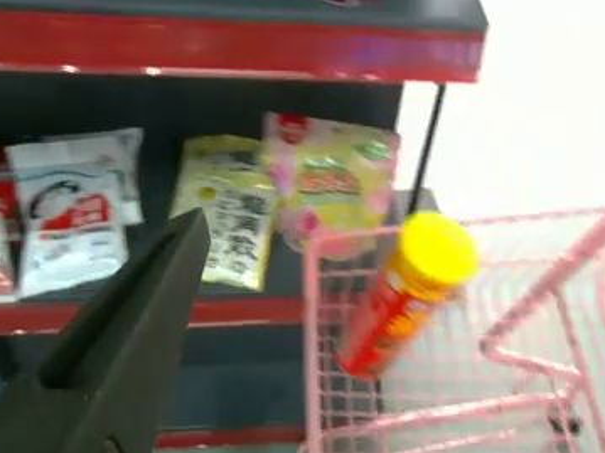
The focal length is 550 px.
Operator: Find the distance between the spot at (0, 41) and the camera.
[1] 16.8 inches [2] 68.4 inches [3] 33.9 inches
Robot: 1
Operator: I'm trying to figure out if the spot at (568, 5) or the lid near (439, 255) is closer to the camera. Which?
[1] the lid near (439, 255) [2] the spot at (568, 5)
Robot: 1
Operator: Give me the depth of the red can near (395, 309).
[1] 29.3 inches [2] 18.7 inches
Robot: 2
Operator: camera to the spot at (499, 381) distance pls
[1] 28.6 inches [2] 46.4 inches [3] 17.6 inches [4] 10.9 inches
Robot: 2
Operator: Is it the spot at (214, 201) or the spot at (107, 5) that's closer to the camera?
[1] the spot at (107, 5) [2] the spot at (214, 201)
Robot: 1
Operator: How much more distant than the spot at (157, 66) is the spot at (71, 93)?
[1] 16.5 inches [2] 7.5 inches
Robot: 1
